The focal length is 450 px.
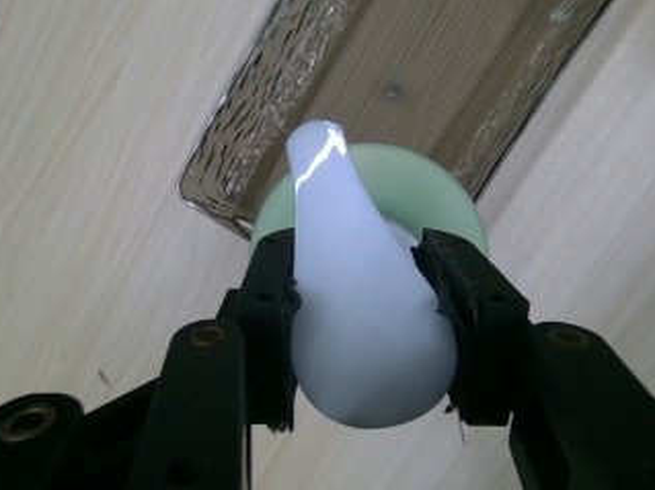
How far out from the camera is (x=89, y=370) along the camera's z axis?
375 millimetres

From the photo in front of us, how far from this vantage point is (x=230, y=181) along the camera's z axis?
33.6 centimetres

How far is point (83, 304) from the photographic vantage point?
0.37 m

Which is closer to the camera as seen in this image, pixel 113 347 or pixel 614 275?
pixel 614 275

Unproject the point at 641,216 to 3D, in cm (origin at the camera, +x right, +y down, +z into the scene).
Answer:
(21.7, -2.0, 30.8)

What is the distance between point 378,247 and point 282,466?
329 millimetres

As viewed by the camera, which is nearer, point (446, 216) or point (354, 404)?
point (354, 404)

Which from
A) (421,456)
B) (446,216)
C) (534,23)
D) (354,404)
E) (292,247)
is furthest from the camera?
(421,456)

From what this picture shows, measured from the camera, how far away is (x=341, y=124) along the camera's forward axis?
322 millimetres

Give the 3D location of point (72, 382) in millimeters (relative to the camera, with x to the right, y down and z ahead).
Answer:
(-219, 118, 378)

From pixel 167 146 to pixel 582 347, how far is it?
1.079ft

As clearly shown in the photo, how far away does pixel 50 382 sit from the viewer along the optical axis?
1.249 ft

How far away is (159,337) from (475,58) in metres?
0.32

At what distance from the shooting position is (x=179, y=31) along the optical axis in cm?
32.8

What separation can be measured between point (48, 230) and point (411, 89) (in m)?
0.31

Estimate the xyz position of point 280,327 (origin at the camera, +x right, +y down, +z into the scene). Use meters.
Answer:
(-0.008, 0.014, 0.078)

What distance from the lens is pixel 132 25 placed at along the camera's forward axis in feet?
1.09

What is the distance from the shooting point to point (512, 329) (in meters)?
0.08

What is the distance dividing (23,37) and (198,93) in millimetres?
149

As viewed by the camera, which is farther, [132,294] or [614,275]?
[132,294]

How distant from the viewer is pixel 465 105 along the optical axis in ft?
1.02

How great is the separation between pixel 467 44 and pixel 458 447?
299mm

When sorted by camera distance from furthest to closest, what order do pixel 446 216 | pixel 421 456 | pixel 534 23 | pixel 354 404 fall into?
1. pixel 421 456
2. pixel 534 23
3. pixel 446 216
4. pixel 354 404
